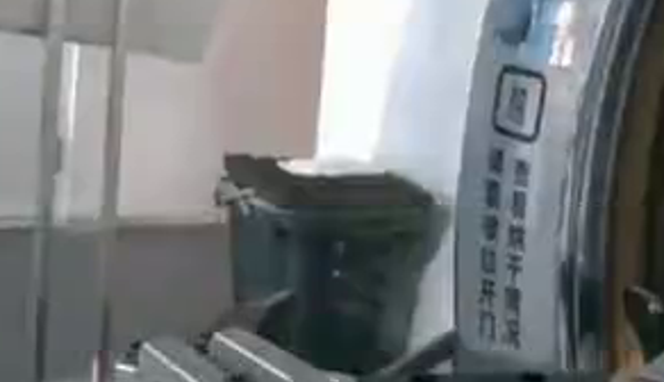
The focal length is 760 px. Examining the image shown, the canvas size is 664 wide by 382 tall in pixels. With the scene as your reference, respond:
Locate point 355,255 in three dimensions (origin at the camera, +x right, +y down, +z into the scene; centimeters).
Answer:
(5.0, 12.1, 145.2)

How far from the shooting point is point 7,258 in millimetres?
2429

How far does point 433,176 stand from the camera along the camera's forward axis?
1648 mm

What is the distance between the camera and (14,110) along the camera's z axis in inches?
113.62

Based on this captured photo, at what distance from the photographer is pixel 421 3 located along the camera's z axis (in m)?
1.670

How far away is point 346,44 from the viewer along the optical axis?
6.357ft

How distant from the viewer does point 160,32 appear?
4.734 ft

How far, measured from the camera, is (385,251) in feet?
4.873

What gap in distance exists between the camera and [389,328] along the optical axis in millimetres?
1526

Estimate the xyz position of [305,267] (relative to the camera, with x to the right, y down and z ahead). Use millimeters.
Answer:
(-42, 136, 1402)

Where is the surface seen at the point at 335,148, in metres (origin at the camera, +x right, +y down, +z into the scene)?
(0.014, -0.111, 1.976)

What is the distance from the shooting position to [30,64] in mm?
2890
